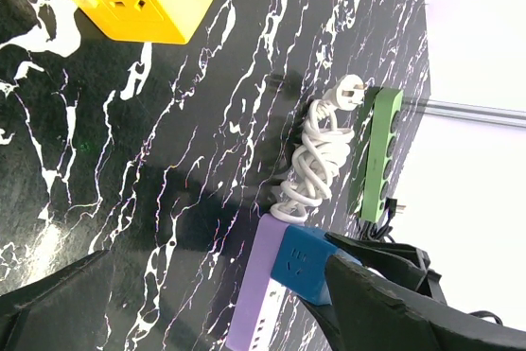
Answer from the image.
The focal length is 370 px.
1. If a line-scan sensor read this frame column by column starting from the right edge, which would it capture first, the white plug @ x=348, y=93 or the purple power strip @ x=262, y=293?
the white plug
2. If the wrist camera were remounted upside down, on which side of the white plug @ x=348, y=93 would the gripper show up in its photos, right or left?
right
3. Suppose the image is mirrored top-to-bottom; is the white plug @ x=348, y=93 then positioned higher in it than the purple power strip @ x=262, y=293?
no
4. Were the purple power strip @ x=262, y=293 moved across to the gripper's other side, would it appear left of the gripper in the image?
yes
